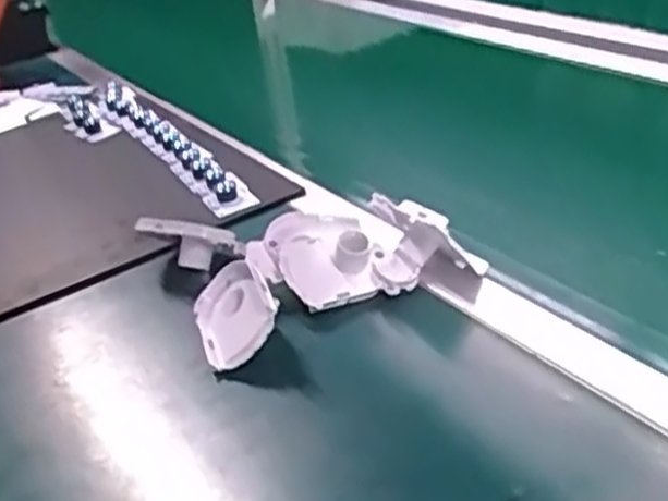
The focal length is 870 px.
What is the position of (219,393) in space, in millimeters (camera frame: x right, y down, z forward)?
(-79, 99, 601)

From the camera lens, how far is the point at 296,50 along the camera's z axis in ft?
4.852

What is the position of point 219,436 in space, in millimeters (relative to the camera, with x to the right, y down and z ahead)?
(-74, 120, 563)

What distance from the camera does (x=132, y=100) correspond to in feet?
3.488

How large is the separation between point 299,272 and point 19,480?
0.242 meters

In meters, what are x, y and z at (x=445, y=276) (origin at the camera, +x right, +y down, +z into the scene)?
(0.086, 0.020, 0.680)

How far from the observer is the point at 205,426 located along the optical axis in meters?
0.569

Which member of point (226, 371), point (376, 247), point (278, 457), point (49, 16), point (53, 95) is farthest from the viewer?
point (49, 16)

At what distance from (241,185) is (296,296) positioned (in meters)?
0.204

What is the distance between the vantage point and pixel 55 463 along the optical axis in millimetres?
555

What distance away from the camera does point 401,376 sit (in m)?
0.612

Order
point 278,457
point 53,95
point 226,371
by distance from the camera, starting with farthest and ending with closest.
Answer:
point 53,95, point 226,371, point 278,457

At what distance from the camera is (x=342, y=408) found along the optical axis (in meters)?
0.575

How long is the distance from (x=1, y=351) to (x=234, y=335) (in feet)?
0.699

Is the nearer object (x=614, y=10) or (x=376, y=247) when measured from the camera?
(x=376, y=247)

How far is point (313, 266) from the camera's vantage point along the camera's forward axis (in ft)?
2.179

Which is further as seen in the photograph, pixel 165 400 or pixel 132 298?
pixel 132 298

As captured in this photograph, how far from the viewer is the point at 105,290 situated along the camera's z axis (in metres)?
0.748

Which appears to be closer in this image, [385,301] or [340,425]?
[340,425]

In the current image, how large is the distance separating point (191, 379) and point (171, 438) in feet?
0.227

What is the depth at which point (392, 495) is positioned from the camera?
0.505 metres

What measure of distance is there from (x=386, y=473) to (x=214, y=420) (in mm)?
123

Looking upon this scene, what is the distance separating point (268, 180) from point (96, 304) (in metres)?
0.200
